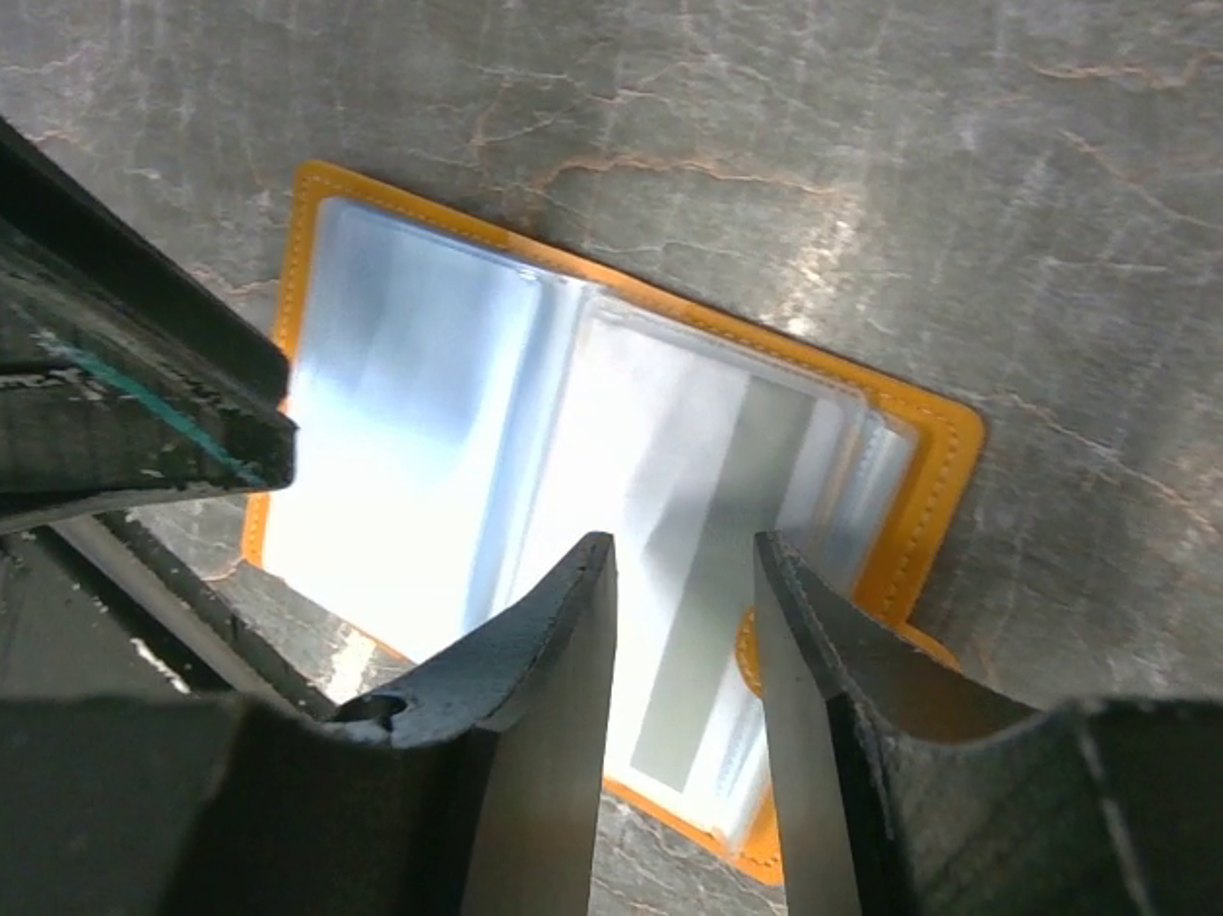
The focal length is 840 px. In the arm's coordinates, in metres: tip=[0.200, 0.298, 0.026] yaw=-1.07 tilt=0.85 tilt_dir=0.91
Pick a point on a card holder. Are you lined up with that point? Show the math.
Card holder: pixel (534, 402)
Going straight down, the gripper lands at: (716, 534)
Error right in the picture ~ -0.038 m
Error up in the picture ~ 0.025 m
Picture right, in the arm's axes = (cos(yaw), sin(yaw)) = (cos(-1.07), sin(-1.07)) = (0.480, -0.877)
Picture up, in the arm's axes = (-sin(yaw), cos(yaw)) = (0.877, 0.480)
Move = error right * picture right + error up * picture up = -0.038 * (0.480, -0.877) + 0.025 * (0.877, 0.480) = (0.004, 0.045) m
New position = tip + move = (0.200, 0.298) + (0.004, 0.045) = (0.204, 0.343) m
Length of the move = sqrt(0.004**2 + 0.045**2) = 0.045 m
Lined up (within 0.02 m)? 0.045 >= 0.02, so no
